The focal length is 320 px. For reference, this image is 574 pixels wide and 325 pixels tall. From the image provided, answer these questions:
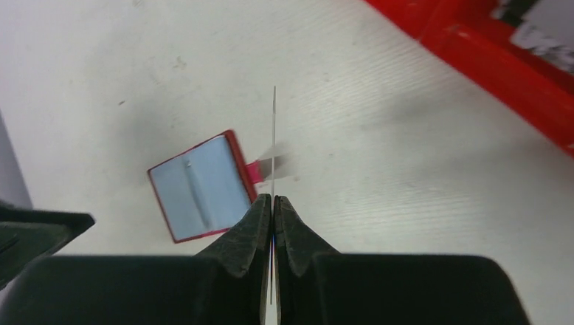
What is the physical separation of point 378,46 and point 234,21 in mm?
144

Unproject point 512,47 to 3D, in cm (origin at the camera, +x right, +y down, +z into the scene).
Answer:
(13.7, -7.0, 19.6)

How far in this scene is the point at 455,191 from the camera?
0.794ft

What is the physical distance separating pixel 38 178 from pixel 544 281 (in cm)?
75.7

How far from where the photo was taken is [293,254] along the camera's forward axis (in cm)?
7.9

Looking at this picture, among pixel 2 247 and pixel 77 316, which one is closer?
pixel 77 316

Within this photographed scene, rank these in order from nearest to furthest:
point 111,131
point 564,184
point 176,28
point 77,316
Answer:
point 77,316 < point 564,184 < point 176,28 < point 111,131

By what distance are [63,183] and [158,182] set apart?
10.59 inches

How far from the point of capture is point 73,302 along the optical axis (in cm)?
3.0

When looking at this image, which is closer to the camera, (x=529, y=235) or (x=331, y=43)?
(x=529, y=235)

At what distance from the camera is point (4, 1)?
1.735 feet

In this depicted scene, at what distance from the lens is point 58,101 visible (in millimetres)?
505

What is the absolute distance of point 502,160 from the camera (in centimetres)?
22.3

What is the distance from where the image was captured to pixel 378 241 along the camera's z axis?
28.1 cm

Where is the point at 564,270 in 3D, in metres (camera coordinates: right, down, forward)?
(0.186, 0.073, 0.218)

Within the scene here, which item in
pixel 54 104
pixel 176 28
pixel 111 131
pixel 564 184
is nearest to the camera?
pixel 564 184

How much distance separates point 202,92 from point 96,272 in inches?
13.26

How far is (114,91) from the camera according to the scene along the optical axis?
427 mm

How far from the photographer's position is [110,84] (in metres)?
0.429

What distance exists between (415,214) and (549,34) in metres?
0.145

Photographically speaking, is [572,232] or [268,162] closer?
[572,232]

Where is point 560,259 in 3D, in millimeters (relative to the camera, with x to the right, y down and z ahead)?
(184, 65, 218)

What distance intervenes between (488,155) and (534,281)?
95 mm
